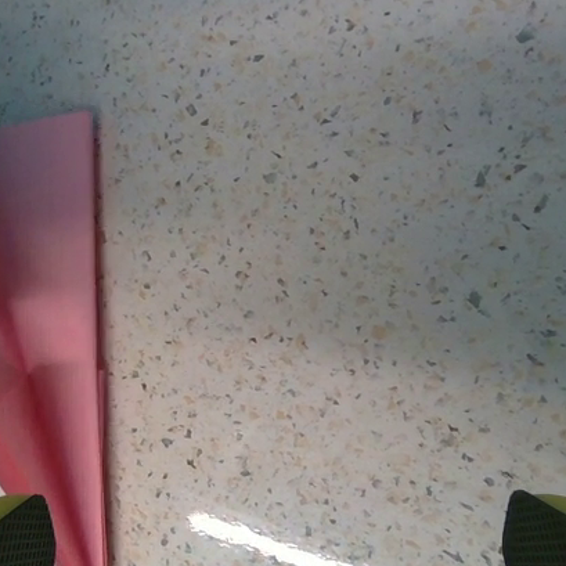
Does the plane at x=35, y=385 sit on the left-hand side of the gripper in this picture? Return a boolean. True
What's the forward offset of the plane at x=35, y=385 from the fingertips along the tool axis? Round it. About 11 centimetres.
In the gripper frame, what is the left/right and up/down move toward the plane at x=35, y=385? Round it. Left: 10 centimetres, then down: 5 centimetres.
